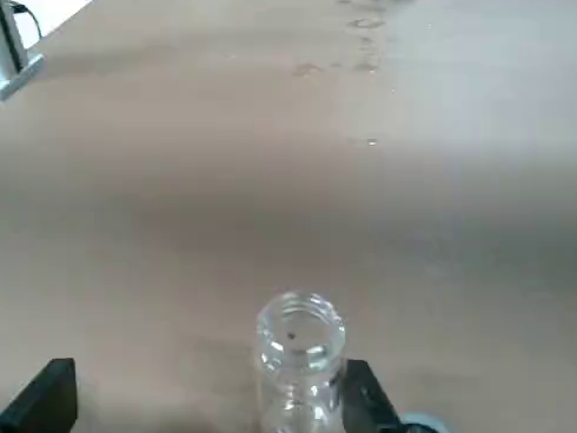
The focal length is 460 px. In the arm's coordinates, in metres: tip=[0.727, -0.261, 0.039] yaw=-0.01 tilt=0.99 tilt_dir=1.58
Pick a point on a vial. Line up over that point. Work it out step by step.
Vial: at (302, 382)
Going straight down, the gripper lands at: (220, 415)
Gap right in the image ≈ 0.029 m
Gap up in the image ≈ -0.008 m, ignoring height (the point only appears above the landing spot because of the viewpoint)
Image right, in the arm's axes = (cos(yaw), sin(yaw)) = (cos(-0.01), sin(-0.01)) = (1.000, -0.010)
Image up, in the arm's axes = (-sin(yaw), cos(yaw)) = (0.010, 1.000)
Move = gap right × image right + gap up × image up = 0.029 × (1.000, -0.010) + (-0.008) × (0.010, 1.000) = (0.029, -0.008) m
Target = tip + move = (0.727, -0.261) + (0.029, -0.008) = (0.756, -0.269) m
Distance to move = √(0.029² + (-0.008)²) = 0.030 m
Lined up to begin with (within 0.02 m)? 0.030 ≥ 0.02, so no
